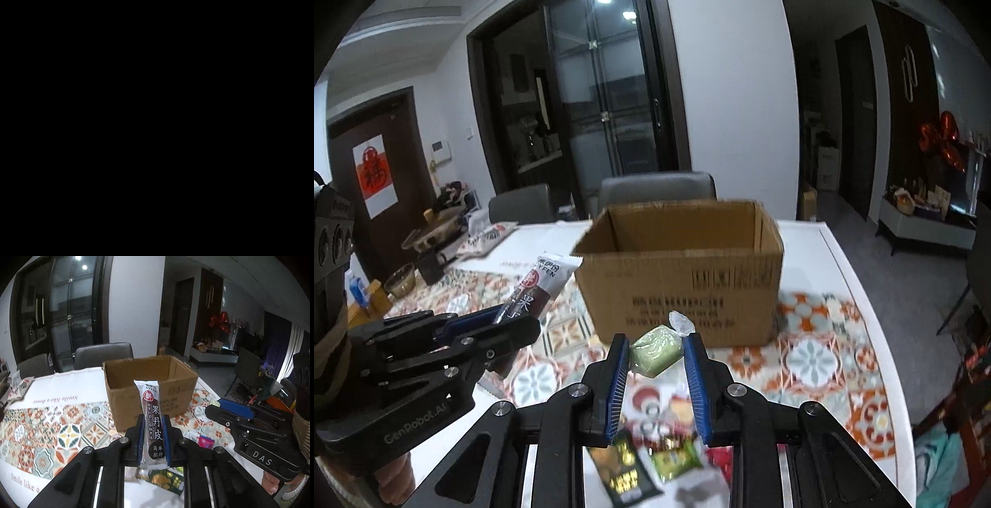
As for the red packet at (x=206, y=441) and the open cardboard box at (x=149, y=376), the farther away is the open cardboard box.
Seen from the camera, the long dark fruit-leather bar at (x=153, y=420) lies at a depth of 11 cm.
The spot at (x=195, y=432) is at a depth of 33 cm.
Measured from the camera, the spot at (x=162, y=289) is 103 cm away.
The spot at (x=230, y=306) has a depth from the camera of 198 cm.
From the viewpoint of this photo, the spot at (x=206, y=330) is 228 cm away.
